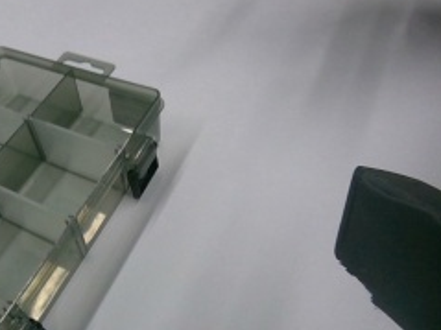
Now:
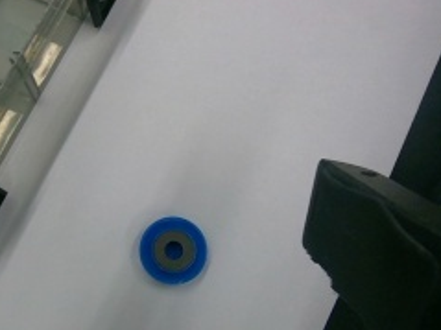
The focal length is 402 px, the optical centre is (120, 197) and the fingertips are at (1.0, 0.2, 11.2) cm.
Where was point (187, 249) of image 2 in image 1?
out of view
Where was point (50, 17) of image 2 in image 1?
[99, 190]
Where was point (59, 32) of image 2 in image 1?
[105, 202]
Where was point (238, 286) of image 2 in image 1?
out of view
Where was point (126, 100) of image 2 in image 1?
[161, 257]
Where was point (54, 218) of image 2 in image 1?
out of view
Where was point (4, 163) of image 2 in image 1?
[52, 310]
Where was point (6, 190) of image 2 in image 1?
out of view
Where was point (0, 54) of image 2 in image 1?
[58, 217]
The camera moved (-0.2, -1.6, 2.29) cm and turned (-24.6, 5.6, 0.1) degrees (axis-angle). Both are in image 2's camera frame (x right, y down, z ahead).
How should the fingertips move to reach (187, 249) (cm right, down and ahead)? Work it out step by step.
In image 1: out of view, so can't triangulate
Depth by eye: about 17.5 cm
Right of the camera = (x - centre x) * depth / focal length = (187 - 120) * 17.5 / 402 = 2.9 cm
Down from the camera = (y - centre y) * depth / focal length = (249 - 197) * 17.5 / 402 = 2.3 cm
From the fingertips = (right, down, depth) - fingertips = (2.9, 2.3, 17.5) - (1.0, 0.2, 11.2) = (1.9, 2.1, 6.3) cm
Would closing now pinch that exact spot? no
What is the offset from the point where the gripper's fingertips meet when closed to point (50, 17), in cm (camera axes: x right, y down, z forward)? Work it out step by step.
In image 1: (99, 190)
Lens distortion: small, but there's too little parallax to triangulate reliably
Depth by eye: about 16.2 cm
Right of the camera = (x - centre x) * depth / focal length = (50 - 120) * 16.2 / 402 = -2.8 cm
Down from the camera = (y - centre y) * depth / focal length = (17 - 197) * 16.2 / 402 = -7.3 cm
From the fingertips = (right, down, depth) - fingertips = (-2.8, -7.3, 16.2) - (1.0, 0.2, 11.2) = (-3.8, -7.5, 5.0) cm
Would closing now pinch that exact spot? no
